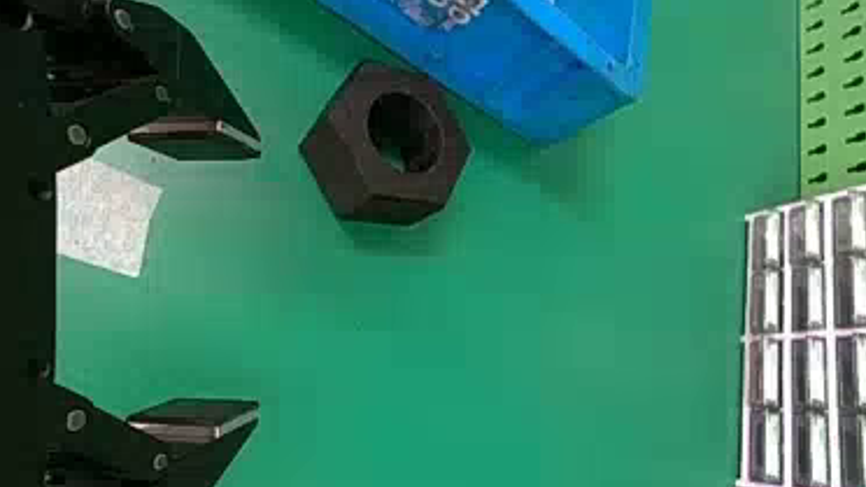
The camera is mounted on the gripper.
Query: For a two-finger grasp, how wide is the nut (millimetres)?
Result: approx. 83 millimetres
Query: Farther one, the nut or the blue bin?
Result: the blue bin
